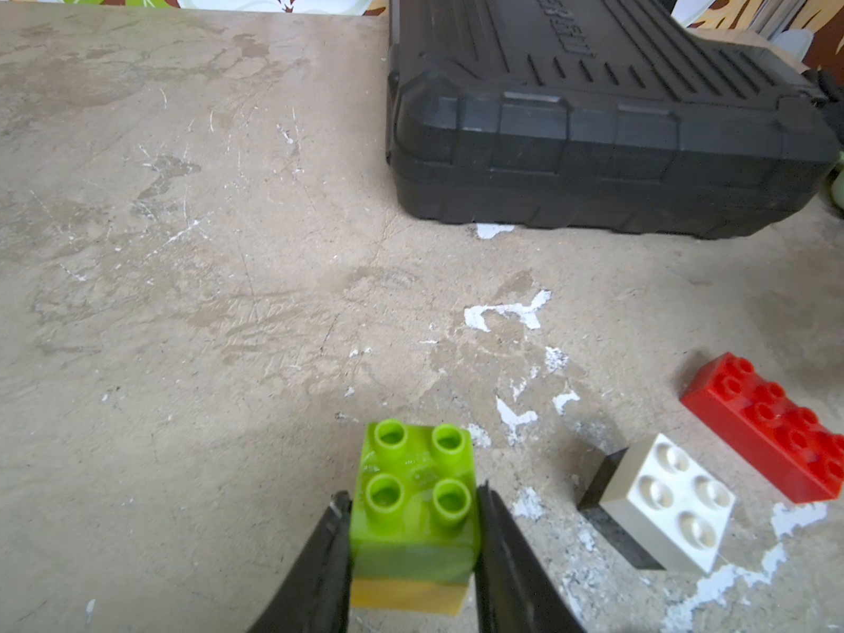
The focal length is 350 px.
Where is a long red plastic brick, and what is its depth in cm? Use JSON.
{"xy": [772, 431], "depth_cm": 17.4}
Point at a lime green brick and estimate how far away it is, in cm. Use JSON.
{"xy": [413, 533], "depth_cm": 8.3}
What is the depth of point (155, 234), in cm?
21.3
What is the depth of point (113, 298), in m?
0.188
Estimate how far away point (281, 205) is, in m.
0.237
